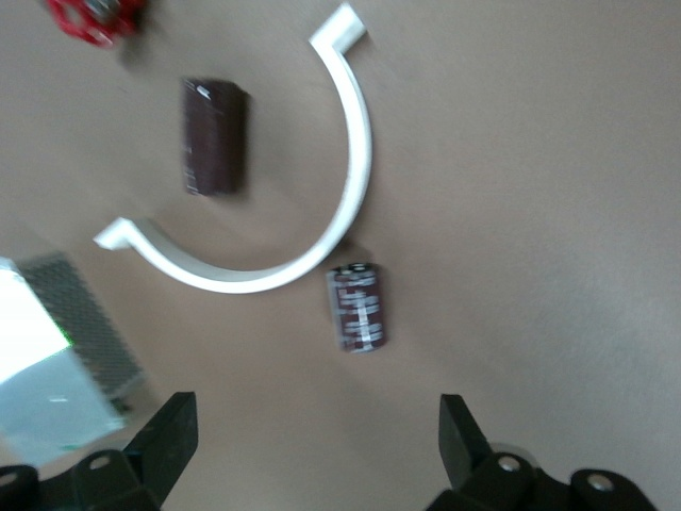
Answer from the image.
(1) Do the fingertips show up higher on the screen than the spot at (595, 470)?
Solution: Yes.
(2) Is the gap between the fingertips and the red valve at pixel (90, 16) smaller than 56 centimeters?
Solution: Yes.
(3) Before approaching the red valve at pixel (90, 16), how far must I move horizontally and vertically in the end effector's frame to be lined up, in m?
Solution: Left: 0.118 meters, then up: 0.181 meters.
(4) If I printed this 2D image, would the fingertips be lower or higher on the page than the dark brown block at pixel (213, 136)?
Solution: Lower.
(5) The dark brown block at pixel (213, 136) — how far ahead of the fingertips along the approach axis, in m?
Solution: 0.069 meters.
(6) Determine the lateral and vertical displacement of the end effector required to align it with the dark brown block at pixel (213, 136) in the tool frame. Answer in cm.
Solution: Left: 6.0 centimeters, then up: 12.3 centimeters.
